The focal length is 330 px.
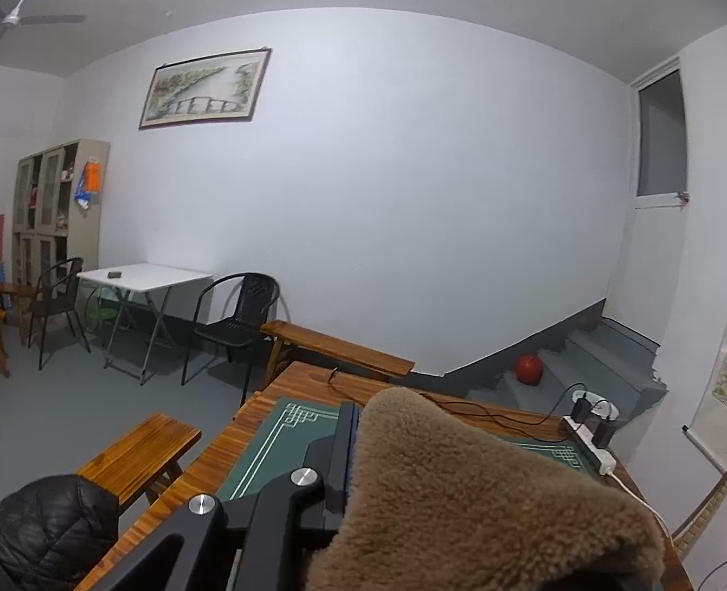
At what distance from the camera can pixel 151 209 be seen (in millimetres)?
2283

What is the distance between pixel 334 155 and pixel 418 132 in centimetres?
57.2

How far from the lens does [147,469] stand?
719mm

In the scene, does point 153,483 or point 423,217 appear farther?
point 423,217

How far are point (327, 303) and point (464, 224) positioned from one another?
1.048 m

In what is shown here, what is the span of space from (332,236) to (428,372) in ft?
3.685

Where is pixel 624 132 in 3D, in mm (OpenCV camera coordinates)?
(2004, -1347, 1772)

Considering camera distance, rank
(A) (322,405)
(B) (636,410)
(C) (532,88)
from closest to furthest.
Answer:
(A) (322,405), (B) (636,410), (C) (532,88)

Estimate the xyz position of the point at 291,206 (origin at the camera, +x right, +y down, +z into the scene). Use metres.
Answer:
(-0.483, -0.606, 2.163)

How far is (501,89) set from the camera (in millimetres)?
1863

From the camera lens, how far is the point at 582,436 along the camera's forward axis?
687mm

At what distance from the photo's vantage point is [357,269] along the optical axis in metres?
2.173

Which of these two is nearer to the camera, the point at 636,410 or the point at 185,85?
the point at 636,410

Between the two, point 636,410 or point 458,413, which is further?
point 636,410

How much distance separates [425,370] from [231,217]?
1.743 meters

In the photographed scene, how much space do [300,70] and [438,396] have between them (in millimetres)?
2320

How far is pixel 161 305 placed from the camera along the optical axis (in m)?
2.055

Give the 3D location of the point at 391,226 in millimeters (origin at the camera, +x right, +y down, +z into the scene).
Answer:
(175, -445, 2107)

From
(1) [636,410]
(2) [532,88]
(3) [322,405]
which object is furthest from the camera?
(2) [532,88]

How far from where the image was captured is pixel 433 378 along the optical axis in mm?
2221

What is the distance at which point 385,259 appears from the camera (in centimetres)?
214.3

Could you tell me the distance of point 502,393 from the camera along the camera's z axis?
206.0 centimetres

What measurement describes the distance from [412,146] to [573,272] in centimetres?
140.0
